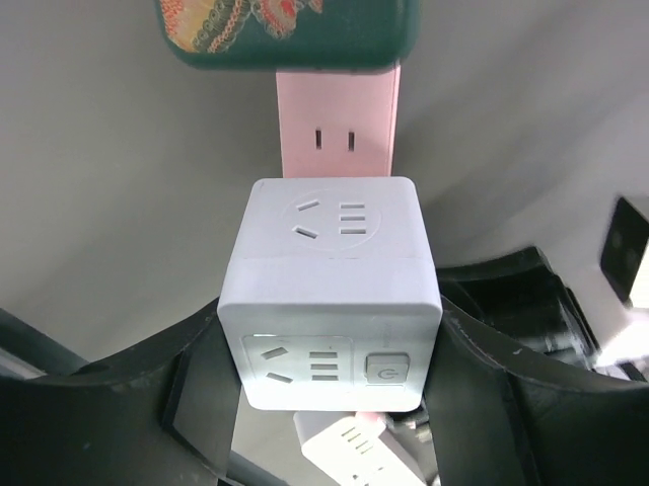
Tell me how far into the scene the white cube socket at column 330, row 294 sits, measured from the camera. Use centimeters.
Maybe 10.4 cm.
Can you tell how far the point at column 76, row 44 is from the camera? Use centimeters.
The camera is 17.4 cm from the point at column 76, row 44.
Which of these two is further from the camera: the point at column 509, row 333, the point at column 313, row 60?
the point at column 509, row 333
